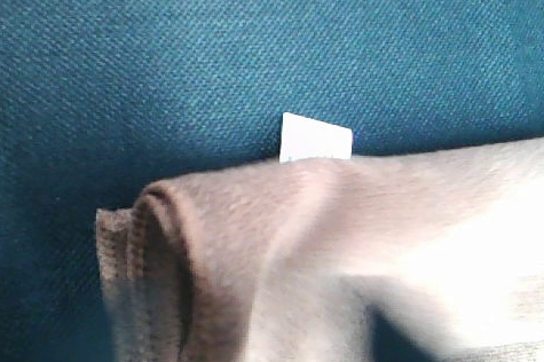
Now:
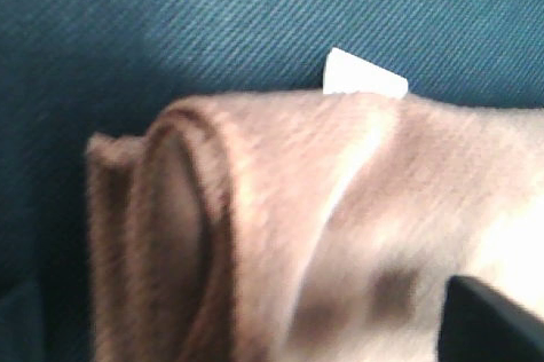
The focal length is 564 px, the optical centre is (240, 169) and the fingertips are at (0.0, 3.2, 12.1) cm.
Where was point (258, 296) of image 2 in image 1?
[216, 324]
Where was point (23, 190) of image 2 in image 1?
[47, 257]
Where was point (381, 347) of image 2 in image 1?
[342, 355]
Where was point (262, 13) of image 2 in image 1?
[221, 95]
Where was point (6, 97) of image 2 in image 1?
[31, 189]
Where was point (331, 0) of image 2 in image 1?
[277, 76]
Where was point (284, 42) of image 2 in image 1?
[242, 115]
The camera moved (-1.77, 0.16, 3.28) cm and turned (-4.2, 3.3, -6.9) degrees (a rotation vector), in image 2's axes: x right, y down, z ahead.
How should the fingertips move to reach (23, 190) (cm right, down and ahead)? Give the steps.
Match in image 1: (47, 257)
Lens distortion: small
Corrected for the turn = (47, 257) rotated by (4.2, -3.3, 6.9) degrees = (5, 191)
Disparity in x = 5 - 23 = -18 px
Pixels from centre = 5 - 240 = -235 px
Depth = (focal length × move right - pixels from centre × move ahead) / disparity = (564 × (-1.77) - (-235) × 3.28) / (-18) = (-998.28 - (-770.8)) / (-18) = -227.48 / (-18) = 12.6 cm
Right of the camera = (x - centre x) × depth / focal length = (23 - 240) × 12.6 / 564 = -4.8 cm
Down from the camera = (y - centre y) × depth / focal length = (190 - 169) × 12.6 / 564 = 0.5 cm
From the fingertips = (right, down, depth) - fingertips = (-4.8, 0.5, 12.6) - (0.0, 3.2, 12.1) = (-4.8, -2.7, 0.5) cm
Is that point where the fingertips would close? no
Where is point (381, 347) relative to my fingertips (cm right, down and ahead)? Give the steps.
Match in image 1: (342, 355)
Lens distortion: small
Corrected for the turn = (342, 355) rotated by (4.2, -3.3, 6.9) degrees = (287, 318)
Disparity in x = 287 - 381 = -94 px
Pixels from centre = 287 - 240 = 47 px
Depth = (focal length × move right - pixels from centre × move ahead) / disparity = (564 × (-1.77) - 47 × 3.28) / (-94) = (-998.28 - 154.16) / (-94) = -1152.44 / (-94) = 12.3 cm
Right of the camera = (x - centre x) × depth / focal length = (381 - 240) × 12.3 / 564 = 3.1 cm
Down from the camera = (y - centre y) × depth / focal length = (347 - 169) × 12.3 / 564 = 3.9 cm
From the fingertips = (right, down, depth) - fingertips = (3.1, 3.9, 12.3) - (0.0, 3.2, 12.1) = (3.1, 0.7, 0.2) cm
Is that point where the fingertips would close? maybe
